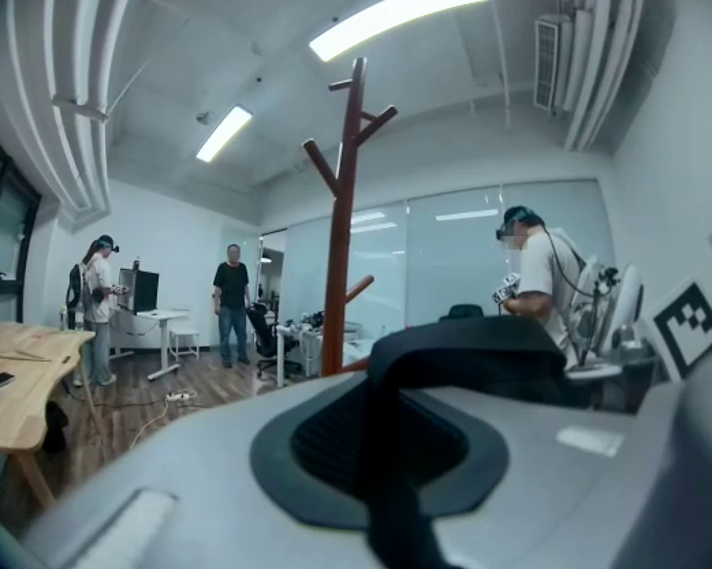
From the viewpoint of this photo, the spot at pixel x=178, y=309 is 9.6 feet away.
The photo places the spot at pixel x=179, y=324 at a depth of 9.6 feet.
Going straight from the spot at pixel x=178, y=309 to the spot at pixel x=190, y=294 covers 1.1 feet.
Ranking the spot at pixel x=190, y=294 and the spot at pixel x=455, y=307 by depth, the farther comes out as the spot at pixel x=190, y=294.
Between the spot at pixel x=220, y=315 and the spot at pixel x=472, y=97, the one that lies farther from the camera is the spot at pixel x=220, y=315.
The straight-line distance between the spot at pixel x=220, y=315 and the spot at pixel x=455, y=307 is 10.4 feet.
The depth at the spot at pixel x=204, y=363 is 9.1 feet.
